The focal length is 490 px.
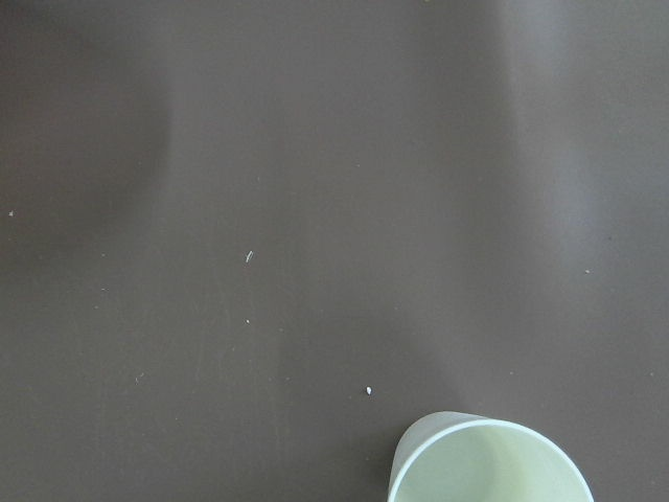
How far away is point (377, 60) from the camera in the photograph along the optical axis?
295mm

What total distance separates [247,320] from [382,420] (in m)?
0.091

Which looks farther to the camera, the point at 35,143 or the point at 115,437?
the point at 35,143

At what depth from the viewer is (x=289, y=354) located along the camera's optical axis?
0.875ft

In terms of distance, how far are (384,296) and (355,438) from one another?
0.253 ft

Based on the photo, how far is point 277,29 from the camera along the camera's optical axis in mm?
301

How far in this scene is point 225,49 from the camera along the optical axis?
300 millimetres

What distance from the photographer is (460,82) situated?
29.1cm

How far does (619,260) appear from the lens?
26.9 cm

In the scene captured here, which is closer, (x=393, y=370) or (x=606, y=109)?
(x=393, y=370)

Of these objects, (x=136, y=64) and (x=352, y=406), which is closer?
(x=352, y=406)

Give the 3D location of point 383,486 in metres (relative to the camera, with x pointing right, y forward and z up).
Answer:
(0.025, 0.253, -0.121)

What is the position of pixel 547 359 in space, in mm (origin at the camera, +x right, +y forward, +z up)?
(114, 261, -57)

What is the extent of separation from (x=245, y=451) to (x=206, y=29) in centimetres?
25.1

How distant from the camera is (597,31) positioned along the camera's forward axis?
0.293 m

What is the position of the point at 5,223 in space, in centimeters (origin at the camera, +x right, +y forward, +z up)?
(-19.4, 28.6, 1.8)

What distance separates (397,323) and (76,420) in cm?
18.3

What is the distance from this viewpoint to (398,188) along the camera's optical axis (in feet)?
0.921

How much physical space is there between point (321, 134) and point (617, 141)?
17.2 centimetres

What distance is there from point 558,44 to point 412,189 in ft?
0.419

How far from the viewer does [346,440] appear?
0.845 ft
